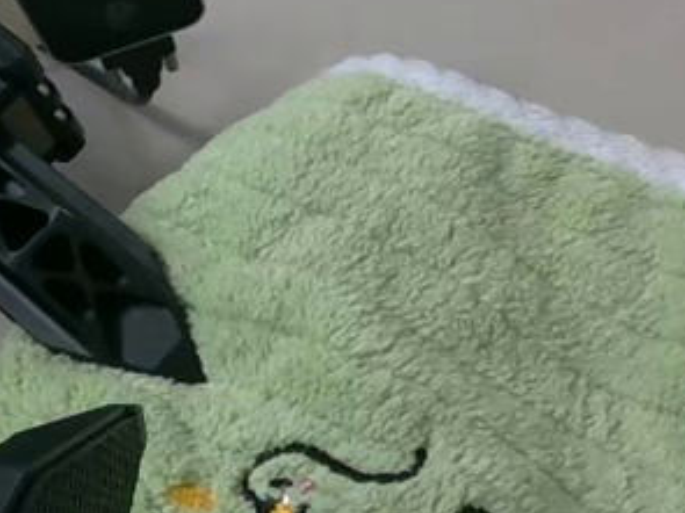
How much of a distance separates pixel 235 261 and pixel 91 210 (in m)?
0.028

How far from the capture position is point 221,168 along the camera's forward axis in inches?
7.44

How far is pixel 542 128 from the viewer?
193 millimetres

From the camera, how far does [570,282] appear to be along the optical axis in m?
0.173

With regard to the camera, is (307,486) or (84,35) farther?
(84,35)

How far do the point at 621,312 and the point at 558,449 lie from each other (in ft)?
0.104

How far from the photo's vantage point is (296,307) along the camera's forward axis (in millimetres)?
164

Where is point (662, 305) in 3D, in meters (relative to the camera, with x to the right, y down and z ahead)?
(0.059, 0.009, 0.168)

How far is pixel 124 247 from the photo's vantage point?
0.167 metres

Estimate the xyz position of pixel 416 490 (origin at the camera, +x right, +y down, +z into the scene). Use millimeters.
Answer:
(12, 37, 143)

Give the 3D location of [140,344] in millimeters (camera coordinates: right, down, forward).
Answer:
(-36, 16, 165)

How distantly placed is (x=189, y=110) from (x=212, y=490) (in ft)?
0.537

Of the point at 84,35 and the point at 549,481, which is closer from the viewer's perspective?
the point at 549,481

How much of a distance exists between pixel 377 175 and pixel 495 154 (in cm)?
2.5

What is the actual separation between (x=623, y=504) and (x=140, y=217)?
0.107m

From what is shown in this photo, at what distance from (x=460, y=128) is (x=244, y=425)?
77mm

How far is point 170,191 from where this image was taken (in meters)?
0.190

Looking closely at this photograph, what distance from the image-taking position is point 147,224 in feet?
0.607

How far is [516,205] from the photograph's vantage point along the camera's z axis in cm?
18.1

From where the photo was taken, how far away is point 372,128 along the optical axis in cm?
19.0
